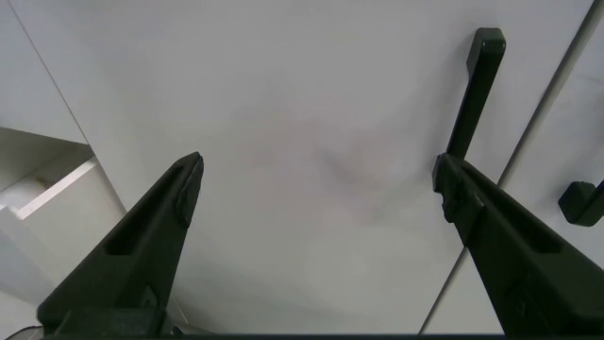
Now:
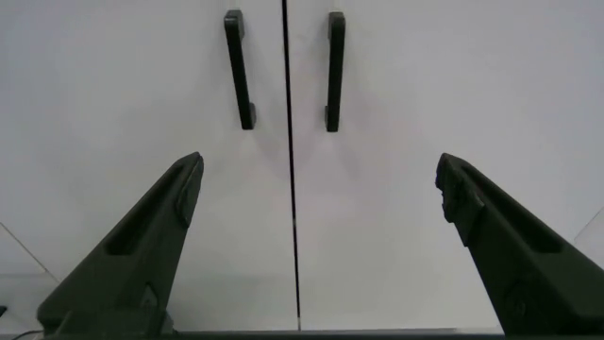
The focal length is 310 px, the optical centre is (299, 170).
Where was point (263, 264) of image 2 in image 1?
[375, 323]
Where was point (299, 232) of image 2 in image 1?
[439, 307]
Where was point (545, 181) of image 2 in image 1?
out of view
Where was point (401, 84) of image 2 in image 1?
out of view
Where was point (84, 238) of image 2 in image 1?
[196, 246]
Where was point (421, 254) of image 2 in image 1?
out of view
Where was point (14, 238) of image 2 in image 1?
hidden
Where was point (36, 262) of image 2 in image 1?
hidden
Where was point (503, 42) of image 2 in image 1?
out of view
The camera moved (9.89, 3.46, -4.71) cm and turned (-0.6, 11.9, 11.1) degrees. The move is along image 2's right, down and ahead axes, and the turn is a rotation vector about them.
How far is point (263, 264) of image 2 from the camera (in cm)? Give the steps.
In image 1: (375, 323)
Lens distortion: small
With the camera's turn undone = (375, 323) rotated by (0.6, -11.9, -11.1) degrees = (336, 303)
Parallax in x = 336 - 263 = 73 px
Pixels from centre = 336 - 299 = 37 px
Depth = (focal length * move right - pixels from centre * move ahead) / parallax = (310 * 9.89 - 37 * (-4.71)) / 73 = (3065.9 - (-174.27)) / 73 = 3240.17 / 73 = 44.4 cm
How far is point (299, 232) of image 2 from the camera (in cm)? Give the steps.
In image 1: (439, 307)
Lens distortion: small
With the camera's turn undone = (439, 307) rotated by (0.6, -11.9, -11.1) degrees = (388, 272)
Parallax in x = 388 - 299 = 89 px
Pixels from centre = 388 - 299 = 89 px
Depth = (focal length * move right - pixels from centre * move ahead) / parallax = (310 * 9.89 - 89 * (-4.71)) / 89 = (3065.9 - (-419.19)) / 89 = 3485.09 / 89 = 39.2 cm
